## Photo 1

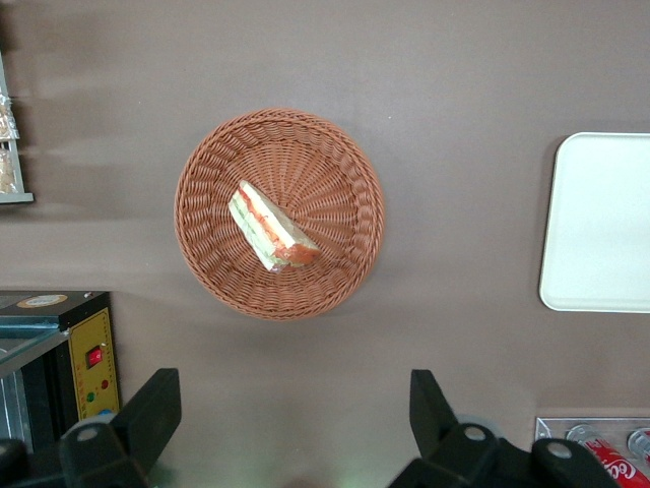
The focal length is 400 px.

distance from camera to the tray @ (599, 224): 58.3 centimetres
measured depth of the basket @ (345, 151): 53.7 centimetres
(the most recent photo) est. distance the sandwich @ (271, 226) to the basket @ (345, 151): 14.5 centimetres
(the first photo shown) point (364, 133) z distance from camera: 57.4 centimetres
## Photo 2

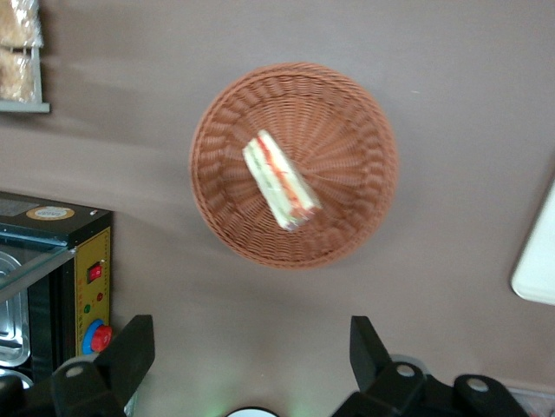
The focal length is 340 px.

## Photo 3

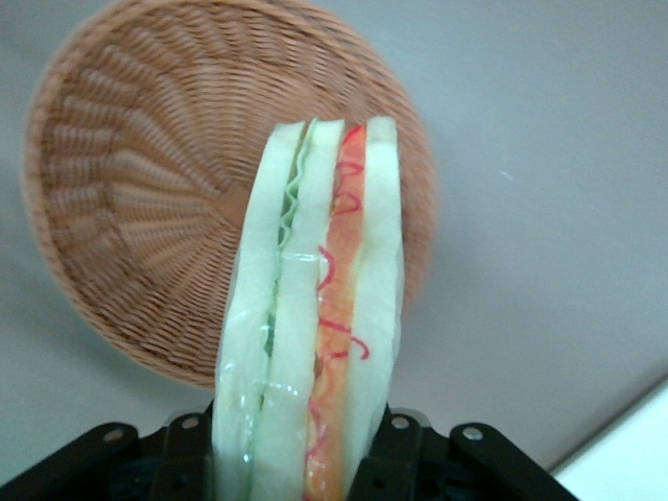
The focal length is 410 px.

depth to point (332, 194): 13.9 centimetres
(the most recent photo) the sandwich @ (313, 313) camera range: 11.8 centimetres
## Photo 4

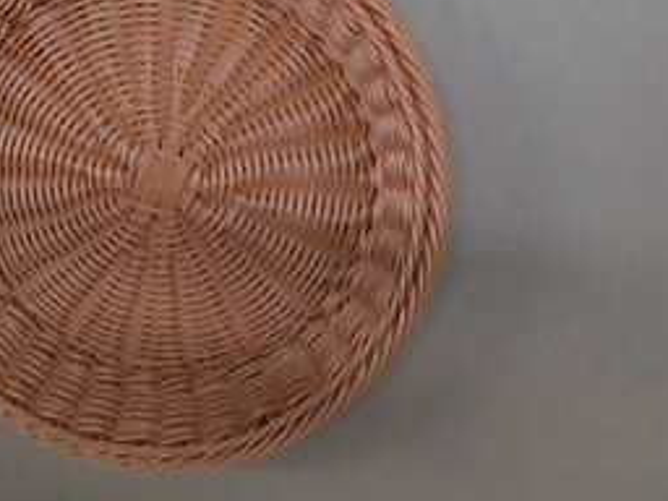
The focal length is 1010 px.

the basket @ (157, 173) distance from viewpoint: 53.6 centimetres
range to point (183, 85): 52.4 centimetres
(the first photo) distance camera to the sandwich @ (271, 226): 50.0 centimetres
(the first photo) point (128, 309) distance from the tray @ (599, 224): 74.3 centimetres
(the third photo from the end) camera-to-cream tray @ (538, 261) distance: 54.7 centimetres
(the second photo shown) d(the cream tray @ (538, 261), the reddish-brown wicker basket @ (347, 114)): 40.0 centimetres
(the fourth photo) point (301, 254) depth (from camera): 54.2 centimetres
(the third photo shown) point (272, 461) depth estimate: 10.2 centimetres
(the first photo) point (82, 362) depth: 55.7 centimetres
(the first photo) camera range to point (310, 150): 56.8 centimetres
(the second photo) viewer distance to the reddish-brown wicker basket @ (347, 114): 48.2 centimetres
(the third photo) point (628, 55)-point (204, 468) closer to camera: Point (204, 468)
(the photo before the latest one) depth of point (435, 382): 38.3 centimetres
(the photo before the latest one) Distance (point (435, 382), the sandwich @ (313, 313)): 30.2 centimetres
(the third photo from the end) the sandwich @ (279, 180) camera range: 44.1 centimetres
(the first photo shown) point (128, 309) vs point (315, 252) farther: Point (128, 309)
